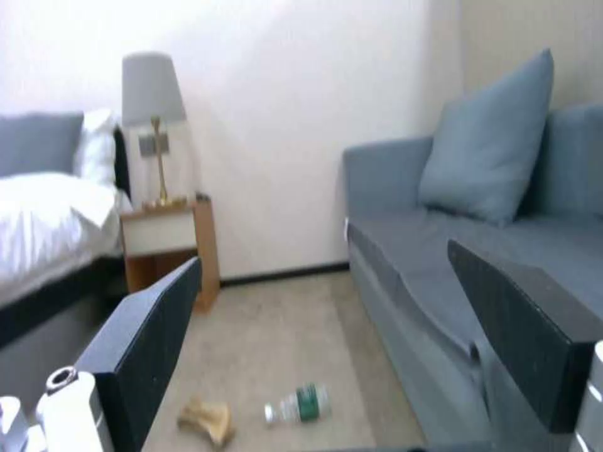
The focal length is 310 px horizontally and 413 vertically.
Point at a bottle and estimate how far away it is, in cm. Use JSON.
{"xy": [304, 405], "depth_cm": 84.5}
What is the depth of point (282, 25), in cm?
180.2
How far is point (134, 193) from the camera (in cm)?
189.0
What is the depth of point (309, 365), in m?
1.106
